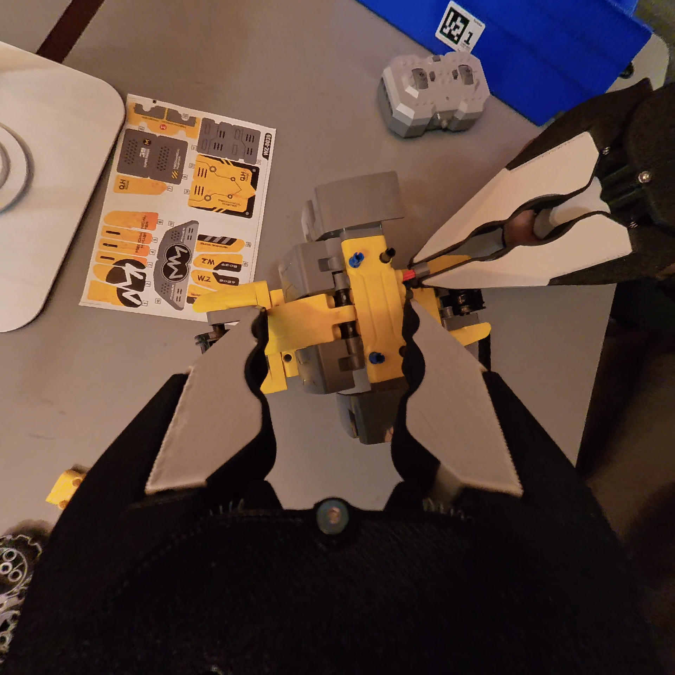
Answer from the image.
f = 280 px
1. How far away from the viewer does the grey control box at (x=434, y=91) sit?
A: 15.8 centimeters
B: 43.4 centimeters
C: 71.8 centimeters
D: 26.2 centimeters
D
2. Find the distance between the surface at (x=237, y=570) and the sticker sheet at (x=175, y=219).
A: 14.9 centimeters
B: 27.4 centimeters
B
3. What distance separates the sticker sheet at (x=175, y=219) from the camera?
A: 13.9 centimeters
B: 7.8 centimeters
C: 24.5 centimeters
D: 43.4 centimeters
C
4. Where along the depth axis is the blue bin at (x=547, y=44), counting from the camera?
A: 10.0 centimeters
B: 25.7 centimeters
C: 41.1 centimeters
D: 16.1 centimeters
B
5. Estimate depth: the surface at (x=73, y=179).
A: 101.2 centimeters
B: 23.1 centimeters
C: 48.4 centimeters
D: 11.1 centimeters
B
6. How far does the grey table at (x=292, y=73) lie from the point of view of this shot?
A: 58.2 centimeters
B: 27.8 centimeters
B
